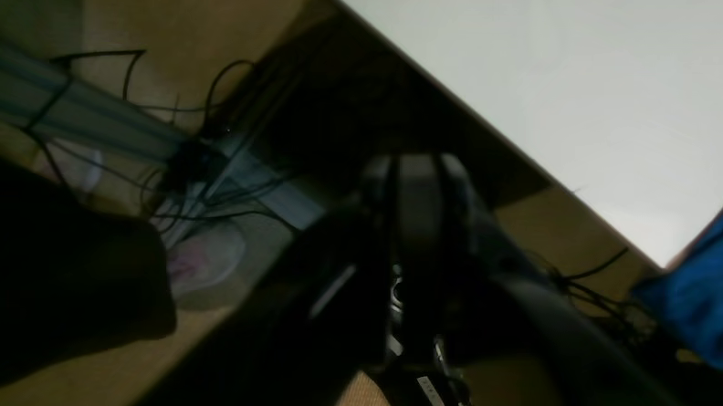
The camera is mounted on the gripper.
estimated depth of the point at (x=570, y=261): 37 inches
the point at (x=189, y=313) observed depth: 39 inches
camera range to the point at (x=167, y=32): 40 inches
deeper object, the point at (x=717, y=329) vs the point at (x=185, y=186): the point at (x=185, y=186)
deeper of the point at (x=279, y=230) and the point at (x=648, y=220): the point at (x=279, y=230)
